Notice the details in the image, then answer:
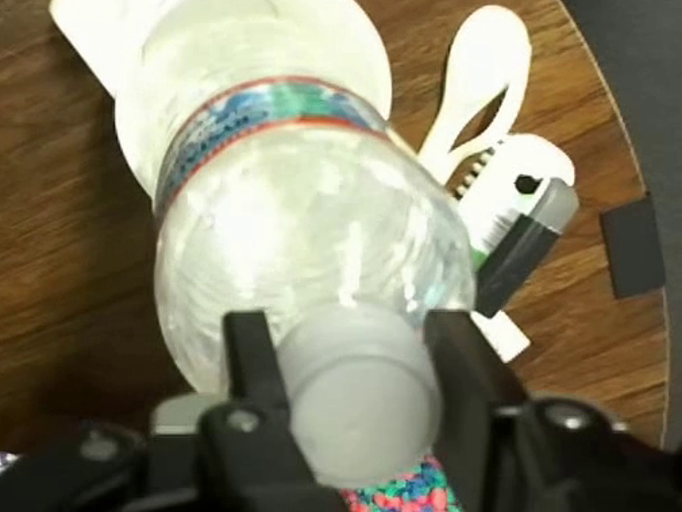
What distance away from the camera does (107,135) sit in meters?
0.456

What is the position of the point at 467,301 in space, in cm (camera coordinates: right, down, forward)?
(2.4, 0.9, 20.3)

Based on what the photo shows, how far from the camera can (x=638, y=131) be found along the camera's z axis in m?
1.307

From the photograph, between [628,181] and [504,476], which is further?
[628,181]

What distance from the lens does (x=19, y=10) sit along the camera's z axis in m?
0.432

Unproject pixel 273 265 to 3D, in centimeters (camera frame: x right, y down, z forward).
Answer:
(-1.3, 0.2, 18.5)

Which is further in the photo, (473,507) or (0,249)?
(0,249)

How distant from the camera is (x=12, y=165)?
1.478ft

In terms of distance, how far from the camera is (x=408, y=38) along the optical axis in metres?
0.481

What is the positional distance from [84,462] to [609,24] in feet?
4.065

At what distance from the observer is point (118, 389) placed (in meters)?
0.495

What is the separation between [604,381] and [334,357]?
0.433 meters

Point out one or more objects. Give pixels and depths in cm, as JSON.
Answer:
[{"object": "bottle", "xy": [308, 224], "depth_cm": 18.8}]

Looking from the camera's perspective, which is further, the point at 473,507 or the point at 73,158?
the point at 73,158

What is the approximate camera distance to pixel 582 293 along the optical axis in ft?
1.784

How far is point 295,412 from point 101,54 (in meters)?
0.233

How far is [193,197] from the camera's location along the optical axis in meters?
0.196

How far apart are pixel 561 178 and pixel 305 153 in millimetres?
309
